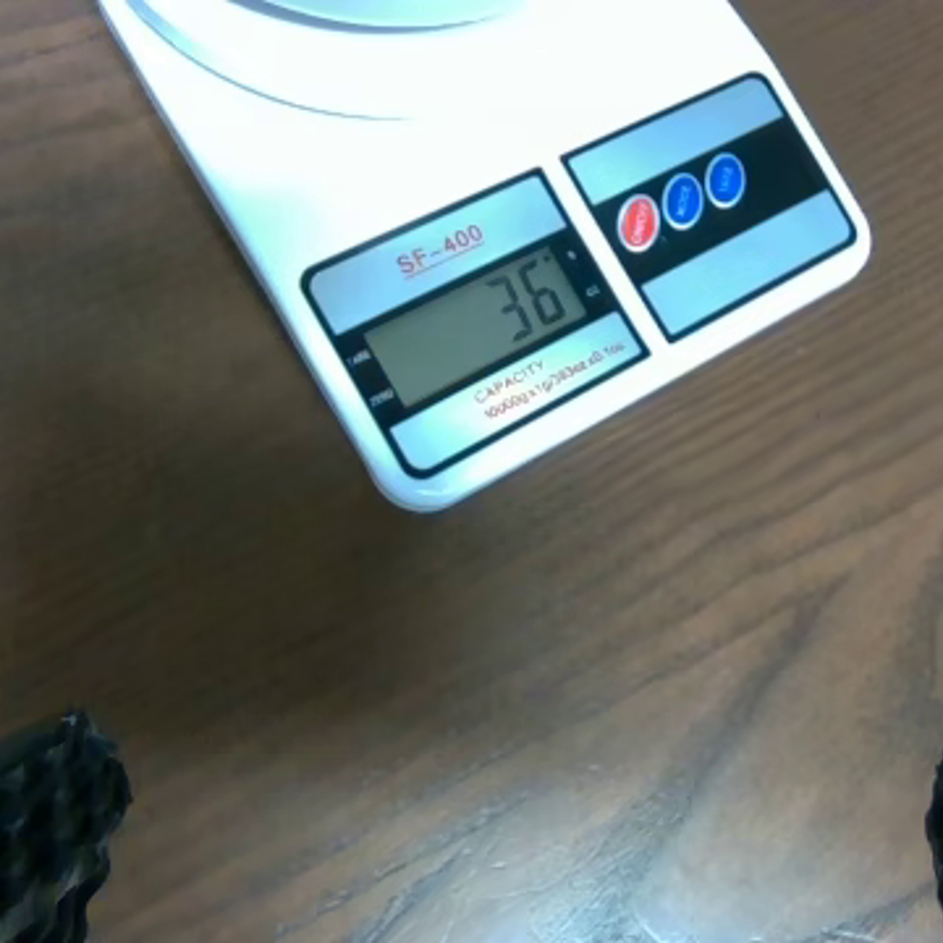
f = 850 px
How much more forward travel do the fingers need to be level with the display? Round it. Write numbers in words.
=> thirteen centimetres
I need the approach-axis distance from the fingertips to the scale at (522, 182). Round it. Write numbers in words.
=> fifteen centimetres
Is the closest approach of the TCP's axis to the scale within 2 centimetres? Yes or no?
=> no
